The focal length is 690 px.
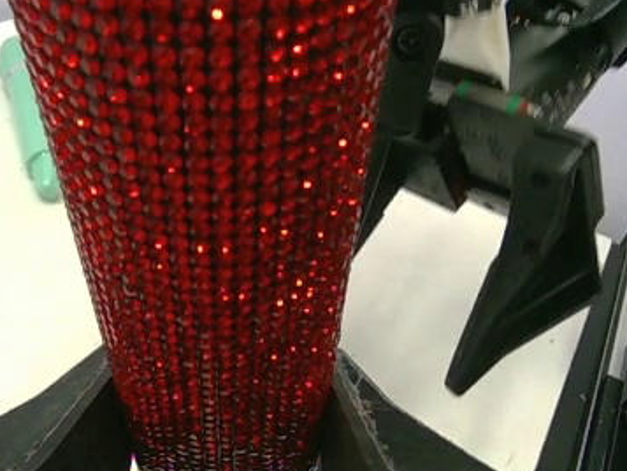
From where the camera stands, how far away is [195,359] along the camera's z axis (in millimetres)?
90

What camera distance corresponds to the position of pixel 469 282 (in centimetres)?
58.5

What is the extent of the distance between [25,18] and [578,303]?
29.2cm

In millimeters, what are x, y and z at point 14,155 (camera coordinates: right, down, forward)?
(-260, -70, 584)

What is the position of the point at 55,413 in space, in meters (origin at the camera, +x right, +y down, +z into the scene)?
(-0.038, 0.026, 0.096)

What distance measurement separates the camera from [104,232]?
0.256ft

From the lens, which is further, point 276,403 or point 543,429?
point 543,429

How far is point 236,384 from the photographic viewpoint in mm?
95

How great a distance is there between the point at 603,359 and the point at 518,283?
30.7cm

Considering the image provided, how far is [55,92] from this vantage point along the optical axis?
67 millimetres

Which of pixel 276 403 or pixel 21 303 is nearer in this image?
pixel 276 403

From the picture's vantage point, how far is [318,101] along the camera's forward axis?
0.223ft

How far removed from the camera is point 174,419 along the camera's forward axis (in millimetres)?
103

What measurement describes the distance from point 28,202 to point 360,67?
52.2 centimetres

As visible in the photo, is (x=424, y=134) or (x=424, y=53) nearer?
(x=424, y=53)

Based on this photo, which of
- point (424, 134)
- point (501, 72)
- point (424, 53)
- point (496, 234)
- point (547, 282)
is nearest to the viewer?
point (424, 53)

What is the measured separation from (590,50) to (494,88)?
63 millimetres

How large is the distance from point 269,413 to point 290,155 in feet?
0.158

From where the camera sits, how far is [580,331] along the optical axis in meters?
0.566

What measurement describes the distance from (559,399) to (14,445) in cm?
47.4

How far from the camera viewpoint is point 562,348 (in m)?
0.544

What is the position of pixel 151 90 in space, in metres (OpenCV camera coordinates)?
(-0.015, -0.013, 0.063)

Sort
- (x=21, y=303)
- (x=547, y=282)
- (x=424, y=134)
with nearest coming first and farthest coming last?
(x=547, y=282), (x=424, y=134), (x=21, y=303)
